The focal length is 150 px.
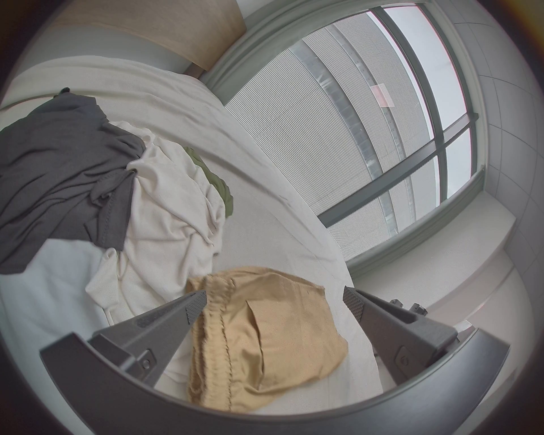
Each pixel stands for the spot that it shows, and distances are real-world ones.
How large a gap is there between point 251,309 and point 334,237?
152.2cm

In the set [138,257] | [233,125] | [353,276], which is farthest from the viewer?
[353,276]

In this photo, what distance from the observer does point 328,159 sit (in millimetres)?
1124

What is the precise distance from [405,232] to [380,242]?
1.085 feet

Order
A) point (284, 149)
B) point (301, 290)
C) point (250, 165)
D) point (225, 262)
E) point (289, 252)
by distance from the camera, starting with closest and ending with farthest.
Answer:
point (225, 262), point (301, 290), point (289, 252), point (250, 165), point (284, 149)

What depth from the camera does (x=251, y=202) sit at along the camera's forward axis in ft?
1.34

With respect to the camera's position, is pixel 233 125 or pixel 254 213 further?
pixel 233 125

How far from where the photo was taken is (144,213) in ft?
0.39

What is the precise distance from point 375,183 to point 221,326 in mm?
1569

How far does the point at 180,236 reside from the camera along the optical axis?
5.76 inches

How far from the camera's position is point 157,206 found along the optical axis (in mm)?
131

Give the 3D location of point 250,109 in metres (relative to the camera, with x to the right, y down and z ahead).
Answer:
(-0.154, -0.782, 0.903)

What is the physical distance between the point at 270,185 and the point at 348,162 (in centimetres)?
90.2

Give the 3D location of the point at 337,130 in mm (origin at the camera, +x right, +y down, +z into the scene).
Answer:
(512, -680, 981)

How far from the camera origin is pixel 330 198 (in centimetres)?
134.5

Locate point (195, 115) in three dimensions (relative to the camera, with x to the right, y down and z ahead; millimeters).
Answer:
(-252, -337, 391)

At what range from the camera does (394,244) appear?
139.9cm

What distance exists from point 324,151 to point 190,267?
4.022ft

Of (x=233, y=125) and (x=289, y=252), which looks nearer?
(x=289, y=252)

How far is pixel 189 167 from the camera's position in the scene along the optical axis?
0.741 ft

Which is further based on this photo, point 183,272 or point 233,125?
point 233,125

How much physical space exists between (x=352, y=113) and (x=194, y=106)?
1106mm

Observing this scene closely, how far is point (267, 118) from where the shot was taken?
0.94m
